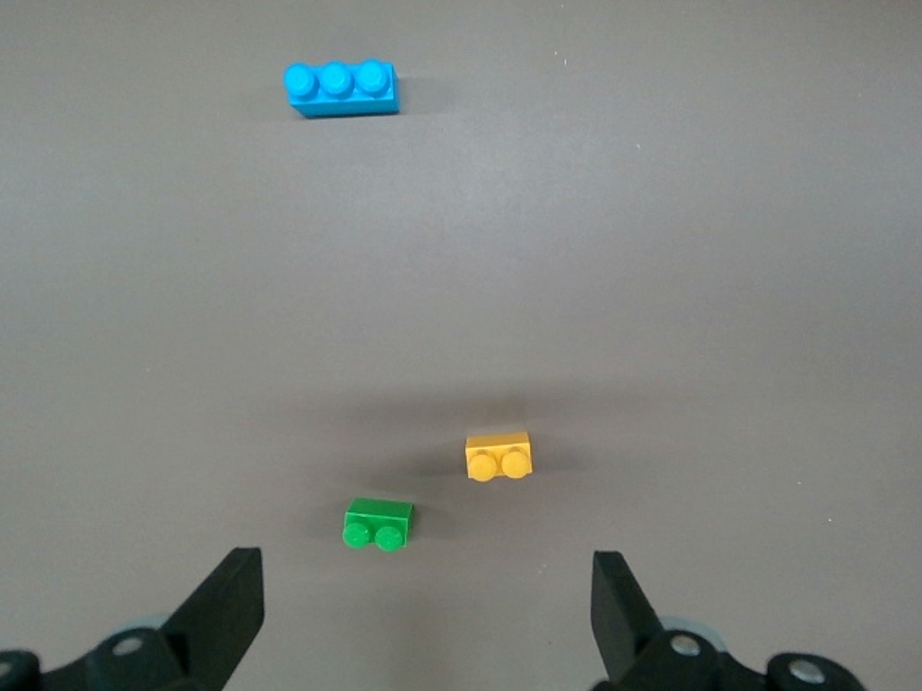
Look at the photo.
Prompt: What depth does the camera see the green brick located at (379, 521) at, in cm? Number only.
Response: 53

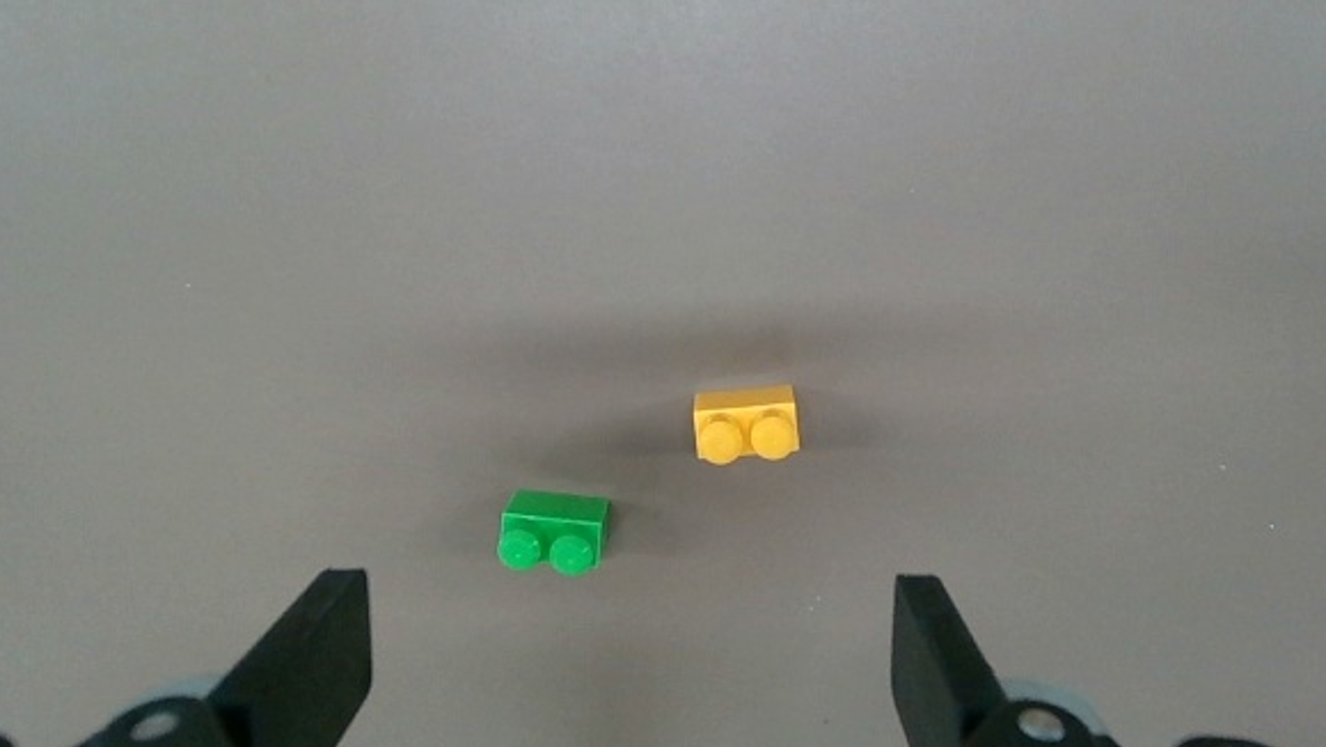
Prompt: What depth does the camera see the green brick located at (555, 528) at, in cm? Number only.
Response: 53

